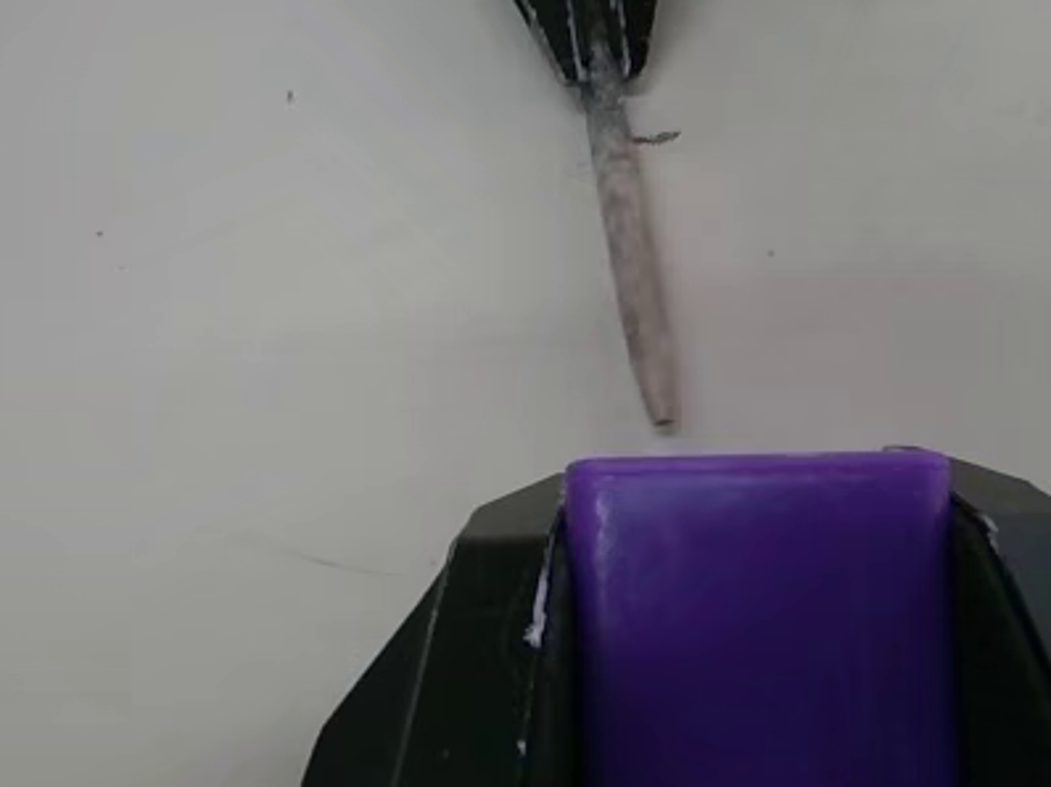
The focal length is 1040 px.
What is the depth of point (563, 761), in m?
0.070
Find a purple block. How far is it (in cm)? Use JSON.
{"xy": [759, 598], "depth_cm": 7.7}
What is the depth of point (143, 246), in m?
0.115
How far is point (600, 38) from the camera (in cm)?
11.7
